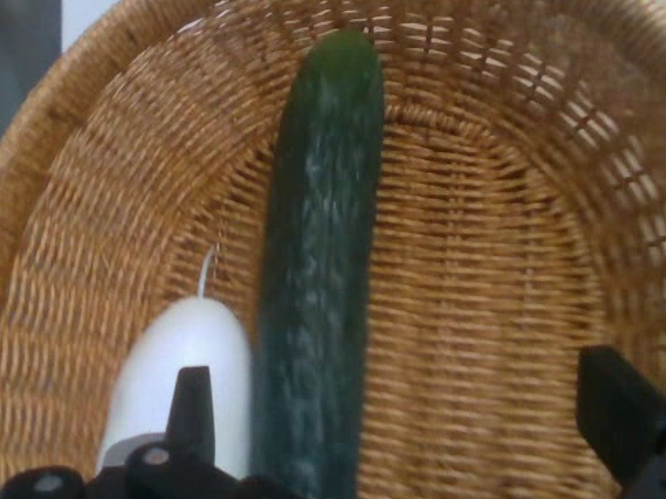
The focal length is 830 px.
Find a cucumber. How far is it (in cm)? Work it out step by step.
Pixel: (319, 315)
Opposite edges: (261, 268), (368, 276)
Apparent span = √((368 − 261)² + (276 − 268)²) = 107 px
True span ≈ 3.5 cm
Depth = focal length × true span / apparent span = 830 × 3.5 / 107 = 27.1 cm
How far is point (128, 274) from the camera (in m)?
0.325
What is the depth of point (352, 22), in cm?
29.5
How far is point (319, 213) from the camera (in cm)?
26.8
